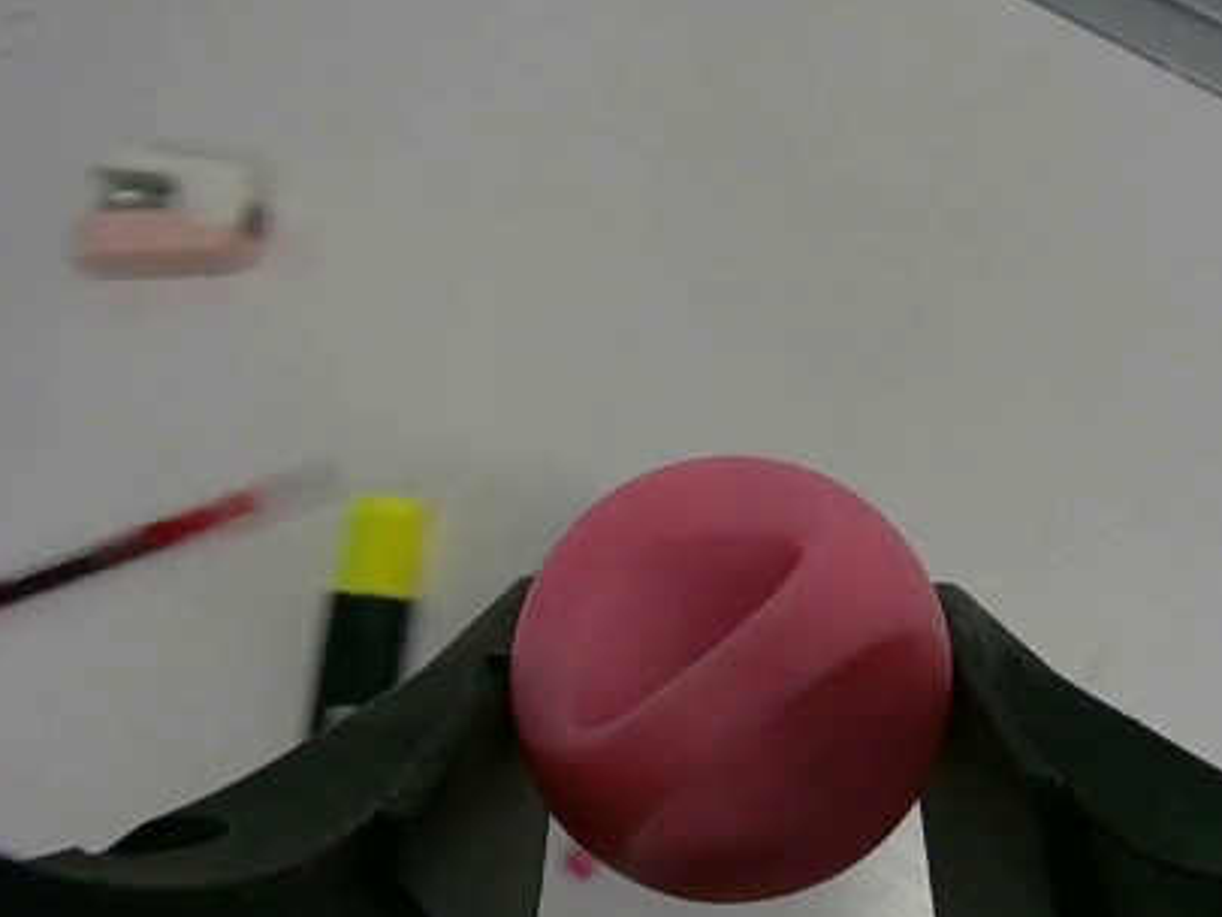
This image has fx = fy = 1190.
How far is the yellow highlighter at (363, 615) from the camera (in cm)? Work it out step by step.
True size ~ 2.6 cm
Opposite edges: (330, 609), (410, 625)
Size in pixels = sqrt((410 - 330)**2 + (625 - 609)**2) = 82 px
Depth = focal length * true size / size in pixels = 1190 * 2.6 / 82 = 37.7 cm
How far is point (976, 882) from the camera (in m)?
0.106
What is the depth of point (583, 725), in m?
0.111
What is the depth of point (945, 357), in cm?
41.3
